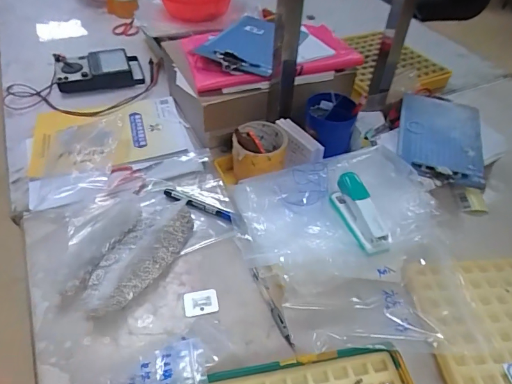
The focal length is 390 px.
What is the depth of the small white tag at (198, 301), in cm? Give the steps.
Opposite edges: (183, 306), (217, 300)
Actual span: about 4.8 cm
Span in pixels = sqrt((217 - 183)^2 + (306 - 300)^2) = 35 px
Distance from the camera = focal length * actual span / span in pixels = 390 * 4.8 / 35 = 53.5 cm
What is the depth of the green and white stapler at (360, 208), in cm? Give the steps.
Opposite edges: (339, 177), (387, 251)
Actual span: about 12.9 cm
Span in pixels = sqrt((387 - 339)^2 + (251 - 177)^2) = 88 px
Distance from the camera = focal length * actual span / span in pixels = 390 * 12.9 / 88 = 57.2 cm
